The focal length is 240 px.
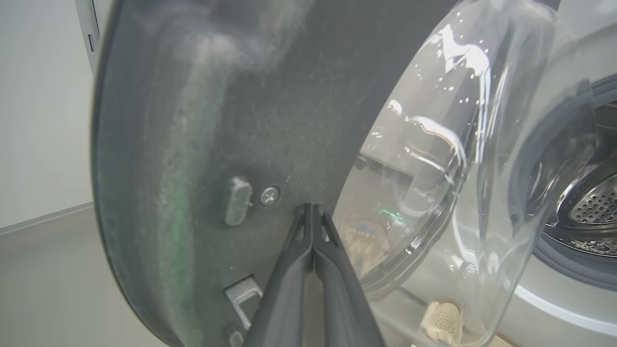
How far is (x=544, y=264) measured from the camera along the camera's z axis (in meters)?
0.35

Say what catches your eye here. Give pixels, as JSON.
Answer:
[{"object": "screw", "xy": [269, 194]}]

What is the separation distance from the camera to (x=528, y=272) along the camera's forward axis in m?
0.37

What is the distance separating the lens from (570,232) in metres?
0.32

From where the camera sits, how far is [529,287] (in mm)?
368

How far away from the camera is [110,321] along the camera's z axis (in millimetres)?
455

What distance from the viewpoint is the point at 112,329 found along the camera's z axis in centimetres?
44.4

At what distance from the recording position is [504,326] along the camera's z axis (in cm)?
40.4

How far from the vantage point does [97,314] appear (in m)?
0.47
